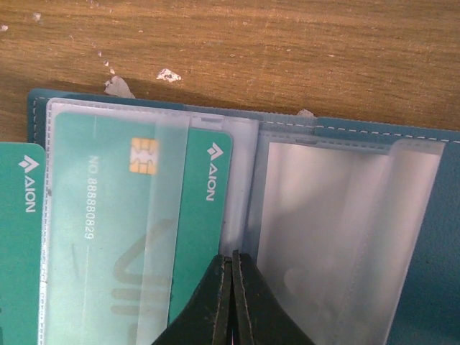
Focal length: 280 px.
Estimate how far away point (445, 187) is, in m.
0.079
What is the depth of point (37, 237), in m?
0.089
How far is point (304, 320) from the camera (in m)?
0.090
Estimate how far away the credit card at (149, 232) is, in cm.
8.9
